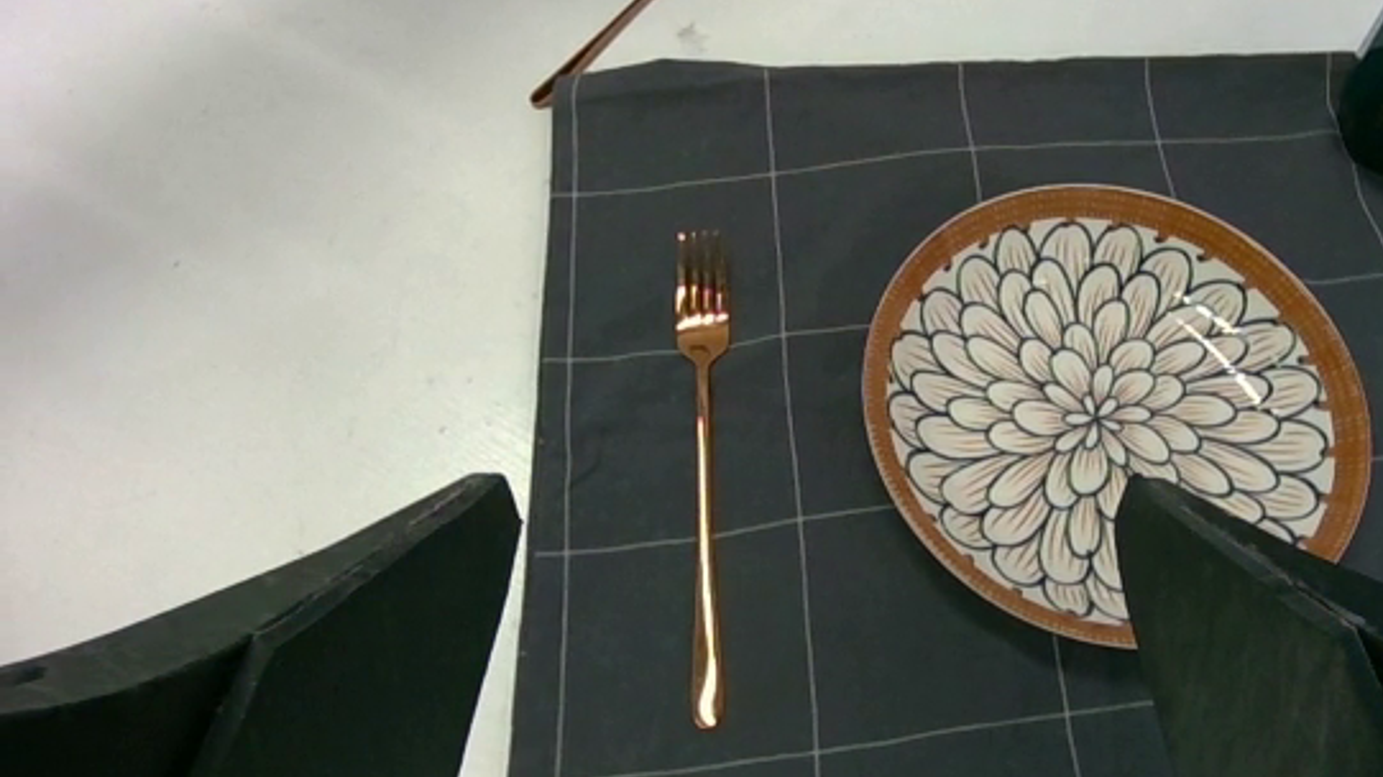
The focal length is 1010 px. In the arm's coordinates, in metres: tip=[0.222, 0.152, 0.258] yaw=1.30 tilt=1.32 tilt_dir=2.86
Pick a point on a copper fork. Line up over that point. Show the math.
Copper fork: at (701, 484)
Where the gripper would land: (805, 710)
Error right in the image ≈ -0.044 m
Error up in the image ≈ 0.090 m
Image right, in the arm's axes = (cos(yaw), sin(yaw)) = (cos(1.30), sin(1.30)) = (0.267, 0.964)
Image up, in the arm's axes = (-sin(yaw), cos(yaw)) = (-0.964, 0.267)
Move = error right · image right + error up · image up = -0.044 · (0.267, 0.964) + 0.090 · (-0.964, 0.267) = (-0.099, -0.018) m
New position = tip + move = (0.222, 0.152) + (-0.099, -0.018) = (0.123, 0.134) m
Length of the move = √((-0.099)² + (-0.018)²) = 0.101 m
Already lined up (within 0.02 m)? 0.101 ≥ 0.02, so no
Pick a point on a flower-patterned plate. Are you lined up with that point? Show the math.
Flower-patterned plate: at (1115, 412)
Where the gripper would land: (805, 710)
Error right in the image ≈ 0.132 m
Error up in the image ≈ 0.122 m
Image right, in the arm's axes = (cos(yaw), sin(yaw)) = (cos(1.30), sin(1.30)) = (0.267, 0.964)
Image up, in the arm's axes = (-sin(yaw), cos(yaw)) = (-0.964, 0.267)
Move = error right · image right + error up · image up = 0.132 · (0.267, 0.964) + 0.122 · (-0.964, 0.267) = (-0.082, 0.160) m
New position = tip + move = (0.222, 0.152) + (-0.082, 0.160) = (0.140, 0.312) m
Length of the move = √((-0.082)² + 0.160²) = 0.180 m
Lined up (within 0.02 m)? 0.180 ≥ 0.02, so no
